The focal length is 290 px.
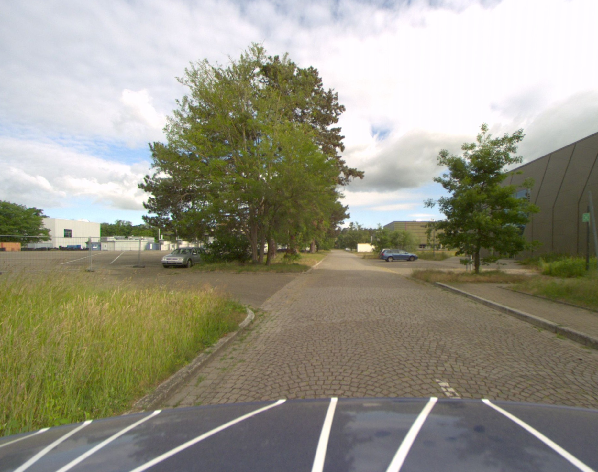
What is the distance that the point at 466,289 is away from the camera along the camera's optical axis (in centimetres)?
1051

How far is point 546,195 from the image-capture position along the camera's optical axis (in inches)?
976

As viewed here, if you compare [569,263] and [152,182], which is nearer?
[569,263]

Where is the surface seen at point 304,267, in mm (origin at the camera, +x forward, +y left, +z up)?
(20449, -468, -2228)

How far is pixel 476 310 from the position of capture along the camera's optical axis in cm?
762

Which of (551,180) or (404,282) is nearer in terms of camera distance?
(404,282)

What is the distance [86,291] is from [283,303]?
16.0 feet

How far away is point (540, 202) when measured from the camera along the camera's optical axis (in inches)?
998

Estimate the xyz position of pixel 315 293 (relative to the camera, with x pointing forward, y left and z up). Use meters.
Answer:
(10.59, -0.65, -2.09)

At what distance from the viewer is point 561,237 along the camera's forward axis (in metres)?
22.6

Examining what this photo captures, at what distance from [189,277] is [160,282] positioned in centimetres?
247

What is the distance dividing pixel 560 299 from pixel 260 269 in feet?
48.3

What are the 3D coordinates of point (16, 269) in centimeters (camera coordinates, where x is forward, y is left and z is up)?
(2132, 1797, -224)

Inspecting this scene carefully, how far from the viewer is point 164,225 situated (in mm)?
25563

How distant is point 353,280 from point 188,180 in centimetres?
1462

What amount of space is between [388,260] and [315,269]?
15.5 metres

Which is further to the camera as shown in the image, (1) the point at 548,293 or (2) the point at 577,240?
(2) the point at 577,240

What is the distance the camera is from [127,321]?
405 cm

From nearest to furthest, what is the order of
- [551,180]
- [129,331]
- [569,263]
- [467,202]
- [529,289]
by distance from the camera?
[129,331] < [529,289] < [467,202] < [569,263] < [551,180]

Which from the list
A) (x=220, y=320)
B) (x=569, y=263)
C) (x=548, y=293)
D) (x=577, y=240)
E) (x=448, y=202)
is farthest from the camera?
(x=577, y=240)

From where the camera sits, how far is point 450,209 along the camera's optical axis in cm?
1383

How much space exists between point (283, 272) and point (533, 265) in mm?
19368

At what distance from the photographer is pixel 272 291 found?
11.4 m
